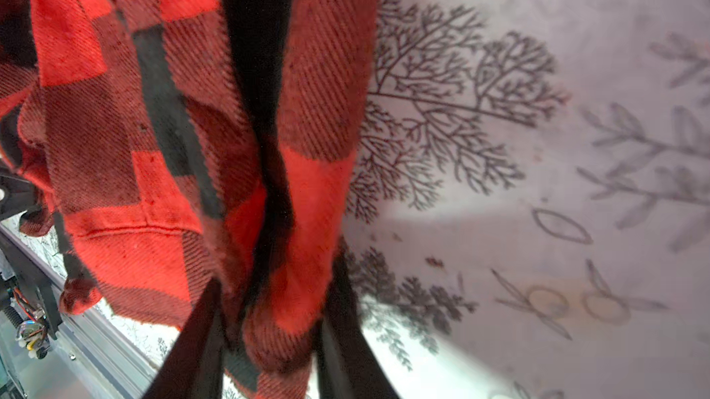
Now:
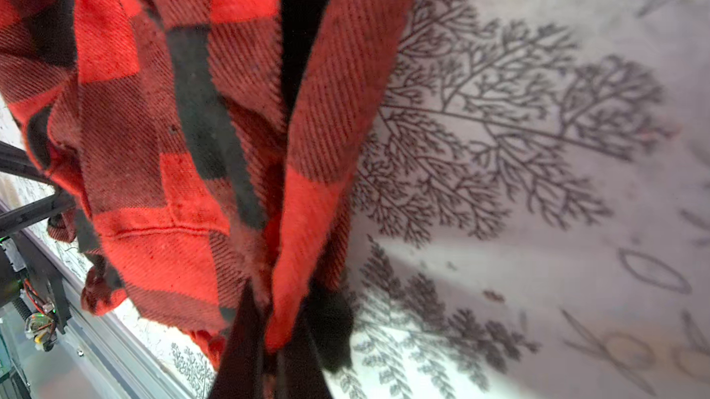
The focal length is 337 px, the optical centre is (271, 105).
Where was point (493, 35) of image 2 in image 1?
[414, 18]
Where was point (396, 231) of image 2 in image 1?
[347, 209]
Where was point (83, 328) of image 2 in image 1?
[74, 332]
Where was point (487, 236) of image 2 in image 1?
[424, 206]
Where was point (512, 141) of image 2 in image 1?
[437, 116]
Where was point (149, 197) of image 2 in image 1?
[123, 194]
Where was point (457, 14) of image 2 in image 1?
[382, 1]
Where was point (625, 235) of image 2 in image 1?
[536, 195]
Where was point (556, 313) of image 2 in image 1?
[487, 272]
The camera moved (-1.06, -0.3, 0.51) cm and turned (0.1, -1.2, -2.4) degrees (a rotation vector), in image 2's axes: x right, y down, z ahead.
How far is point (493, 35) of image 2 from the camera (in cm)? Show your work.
Match in image 1: (414, 18)
Lens distortion: small
With the camera's turn undone = (414, 18) rotated by (-0.1, 1.2, 2.4) degrees = (426, 24)
Disparity in x = 426 − 493 = -67 px
Pixels from centre = 426 − 271 = 155 px
Depth = (focal length × move right − pixels from centre × move ahead) ÷ disparity = (337 × (-1.06) − 155 × 0.51) ÷ (-67) = (-357.22 − 79.05) ÷ (-67) = -436.27 ÷ (-67) = 6.5 cm
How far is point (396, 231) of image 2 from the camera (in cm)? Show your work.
Match in image 1: (347, 209)
Lens distortion: small, but non-square pixels can throw off triangulation
Depth by eye ≈ 8.8 cm
